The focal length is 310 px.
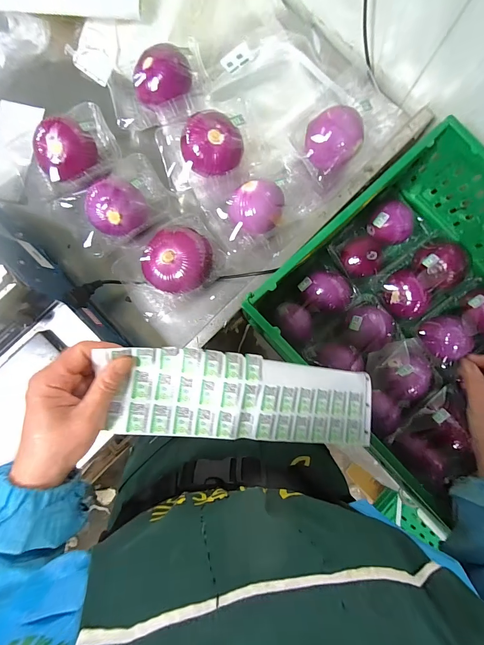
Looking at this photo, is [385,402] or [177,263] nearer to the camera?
[177,263]

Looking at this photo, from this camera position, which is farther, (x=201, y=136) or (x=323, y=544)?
(x=201, y=136)

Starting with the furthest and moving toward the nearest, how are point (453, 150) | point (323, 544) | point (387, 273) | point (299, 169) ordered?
1. point (387, 273)
2. point (299, 169)
3. point (453, 150)
4. point (323, 544)

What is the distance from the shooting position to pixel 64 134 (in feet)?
1.62

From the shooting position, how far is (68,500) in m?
0.26

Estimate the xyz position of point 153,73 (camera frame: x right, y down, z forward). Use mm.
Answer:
(-143, -405, 500)

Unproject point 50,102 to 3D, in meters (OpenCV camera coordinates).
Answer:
(-0.393, -0.454, 0.634)

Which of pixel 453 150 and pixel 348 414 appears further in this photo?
pixel 453 150

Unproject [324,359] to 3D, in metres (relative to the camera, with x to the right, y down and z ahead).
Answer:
(0.156, 0.071, 0.584)

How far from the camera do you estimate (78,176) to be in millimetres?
533

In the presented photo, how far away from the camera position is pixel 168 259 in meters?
0.48

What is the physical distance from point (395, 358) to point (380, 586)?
0.46 metres

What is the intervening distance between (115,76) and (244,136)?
260mm

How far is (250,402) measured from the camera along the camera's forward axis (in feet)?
0.97

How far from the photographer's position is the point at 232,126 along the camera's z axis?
0.49m

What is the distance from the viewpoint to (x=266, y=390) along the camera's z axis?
0.30 m

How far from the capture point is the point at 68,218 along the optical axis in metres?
0.57

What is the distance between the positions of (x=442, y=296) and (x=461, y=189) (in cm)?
19.2

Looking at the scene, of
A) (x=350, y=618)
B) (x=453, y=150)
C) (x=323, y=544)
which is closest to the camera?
(x=350, y=618)

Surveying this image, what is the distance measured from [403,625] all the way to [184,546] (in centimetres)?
12.6

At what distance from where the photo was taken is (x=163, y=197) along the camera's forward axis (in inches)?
21.88

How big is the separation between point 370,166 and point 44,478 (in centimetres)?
60.6

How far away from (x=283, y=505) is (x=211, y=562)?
0.284 feet
